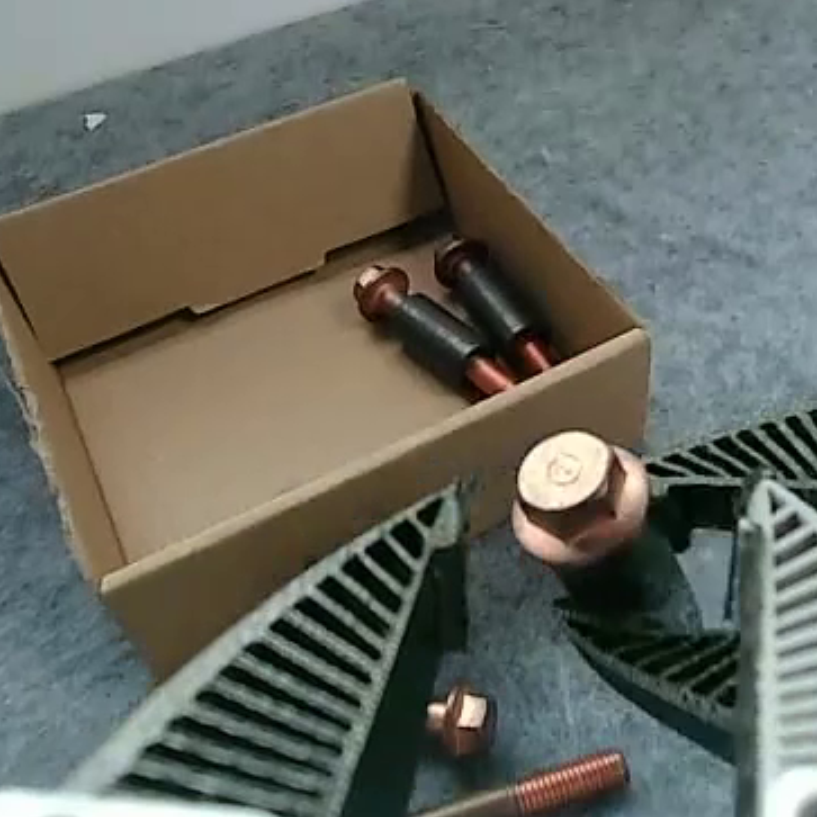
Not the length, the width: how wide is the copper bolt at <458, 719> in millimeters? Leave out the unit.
15
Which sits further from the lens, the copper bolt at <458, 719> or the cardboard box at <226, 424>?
cardboard box
